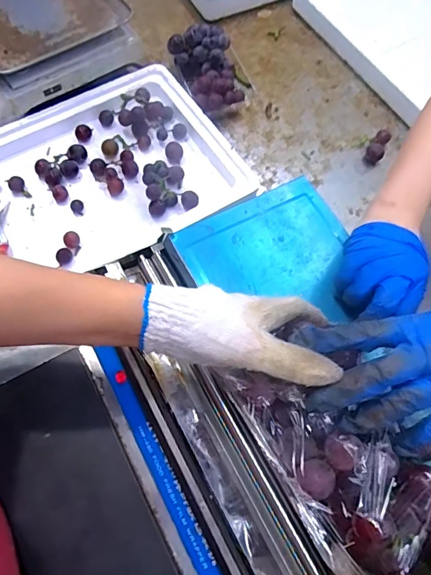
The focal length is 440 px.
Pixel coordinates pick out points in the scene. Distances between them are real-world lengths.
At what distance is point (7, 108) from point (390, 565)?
0.744 metres

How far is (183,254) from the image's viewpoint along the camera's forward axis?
0.462m

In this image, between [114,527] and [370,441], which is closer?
[370,441]

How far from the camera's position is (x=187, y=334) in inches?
11.42

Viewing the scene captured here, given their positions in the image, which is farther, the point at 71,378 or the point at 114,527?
the point at 71,378

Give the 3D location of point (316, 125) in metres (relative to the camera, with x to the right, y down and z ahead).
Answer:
(0.168, -0.275, 0.794)

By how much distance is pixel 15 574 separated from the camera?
1.088ft

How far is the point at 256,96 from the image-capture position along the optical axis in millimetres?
805

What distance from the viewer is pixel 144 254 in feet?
1.502

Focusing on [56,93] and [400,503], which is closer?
[400,503]

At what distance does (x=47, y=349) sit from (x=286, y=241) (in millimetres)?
280

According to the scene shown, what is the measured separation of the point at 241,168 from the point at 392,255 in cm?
35.4

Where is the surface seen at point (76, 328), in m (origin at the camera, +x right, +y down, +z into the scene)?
(-0.099, 0.030, 0.300)

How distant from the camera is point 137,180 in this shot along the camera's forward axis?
690 mm

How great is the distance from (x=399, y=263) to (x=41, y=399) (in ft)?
1.191

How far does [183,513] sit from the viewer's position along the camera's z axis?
39.6cm

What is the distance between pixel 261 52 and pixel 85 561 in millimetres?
874

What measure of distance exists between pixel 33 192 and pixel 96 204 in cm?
10.1

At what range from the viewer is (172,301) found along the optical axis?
29.5 cm

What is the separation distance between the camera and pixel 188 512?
394 millimetres

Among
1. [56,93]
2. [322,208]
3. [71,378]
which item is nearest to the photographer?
[71,378]

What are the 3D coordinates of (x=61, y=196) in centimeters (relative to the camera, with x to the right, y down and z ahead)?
(-23.8, -13.6, 65.7)

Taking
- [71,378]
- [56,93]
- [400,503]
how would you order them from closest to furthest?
[400,503], [71,378], [56,93]
